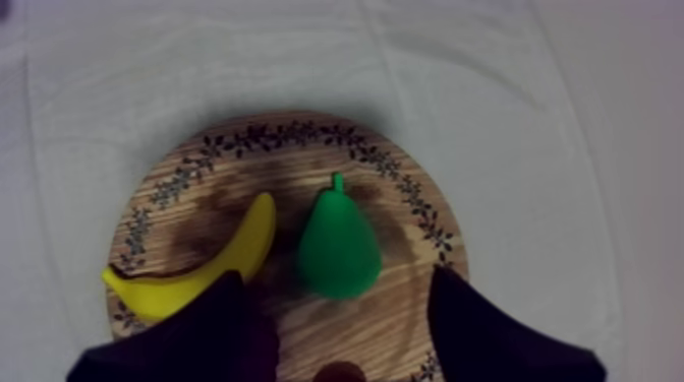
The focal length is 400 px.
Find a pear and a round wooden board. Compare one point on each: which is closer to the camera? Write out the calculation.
Pear: at (338, 256), depth ≈ 27.1 cm
Round wooden board: at (274, 152), depth ≈ 30.6 cm
Compare the depths: 27.1 < 30.6
Closer to the camera: pear
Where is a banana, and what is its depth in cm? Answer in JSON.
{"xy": [155, 298], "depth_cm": 24.8}
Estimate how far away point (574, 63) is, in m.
0.391
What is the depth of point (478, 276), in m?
0.351
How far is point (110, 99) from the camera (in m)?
0.279
